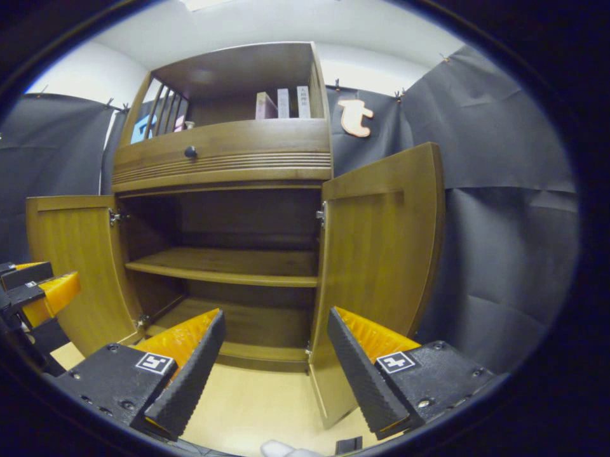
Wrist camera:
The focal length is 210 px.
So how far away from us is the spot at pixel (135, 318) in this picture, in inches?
15.8
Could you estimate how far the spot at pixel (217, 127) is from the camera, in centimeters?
34.7
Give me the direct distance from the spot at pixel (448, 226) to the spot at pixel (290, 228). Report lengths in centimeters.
70.3
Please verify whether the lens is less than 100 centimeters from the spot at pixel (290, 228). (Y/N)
Y
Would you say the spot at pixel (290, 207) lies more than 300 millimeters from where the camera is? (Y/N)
Y
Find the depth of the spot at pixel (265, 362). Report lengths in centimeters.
44.9
